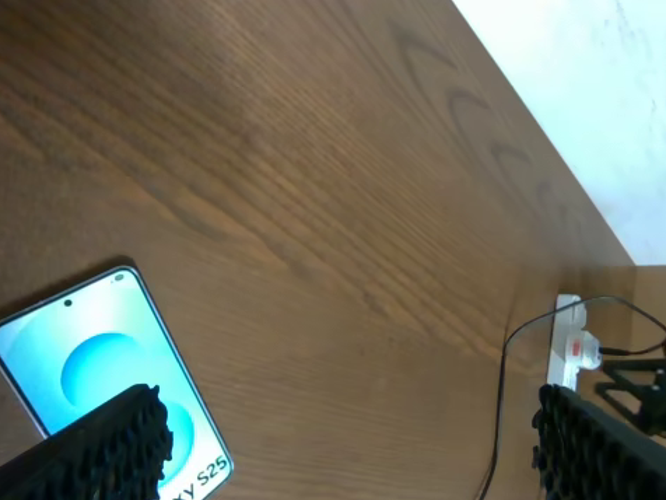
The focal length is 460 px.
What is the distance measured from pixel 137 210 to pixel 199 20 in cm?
12.5

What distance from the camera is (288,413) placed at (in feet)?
1.067

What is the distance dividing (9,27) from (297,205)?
18.4cm

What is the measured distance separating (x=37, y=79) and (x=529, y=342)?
0.597 metres

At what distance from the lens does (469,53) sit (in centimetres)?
50.9

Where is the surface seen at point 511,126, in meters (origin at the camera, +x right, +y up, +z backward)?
(0.234, 0.161, -0.580)

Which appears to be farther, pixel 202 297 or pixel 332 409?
pixel 332 409

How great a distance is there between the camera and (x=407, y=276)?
1.387 ft

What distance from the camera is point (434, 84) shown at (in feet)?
1.504

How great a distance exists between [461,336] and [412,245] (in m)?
0.129

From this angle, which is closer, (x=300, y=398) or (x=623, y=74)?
(x=300, y=398)

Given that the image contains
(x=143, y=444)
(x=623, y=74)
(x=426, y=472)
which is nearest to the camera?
(x=143, y=444)

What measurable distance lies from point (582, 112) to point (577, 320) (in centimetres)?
29.8

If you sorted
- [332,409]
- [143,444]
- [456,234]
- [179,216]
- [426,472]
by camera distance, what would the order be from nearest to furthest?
[143,444]
[179,216]
[332,409]
[426,472]
[456,234]

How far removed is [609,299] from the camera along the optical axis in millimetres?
868

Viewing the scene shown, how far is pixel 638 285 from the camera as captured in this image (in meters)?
0.994

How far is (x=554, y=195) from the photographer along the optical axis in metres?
0.676

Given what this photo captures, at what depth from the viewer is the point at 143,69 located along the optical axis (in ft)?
0.857

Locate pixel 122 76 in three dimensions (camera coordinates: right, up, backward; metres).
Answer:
(-0.114, 0.094, -0.253)

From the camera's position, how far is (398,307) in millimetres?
412

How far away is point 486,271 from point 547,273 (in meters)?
0.188

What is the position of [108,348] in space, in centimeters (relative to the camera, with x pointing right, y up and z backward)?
(-11.4, -5.0, -23.7)

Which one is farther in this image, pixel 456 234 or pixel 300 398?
pixel 456 234
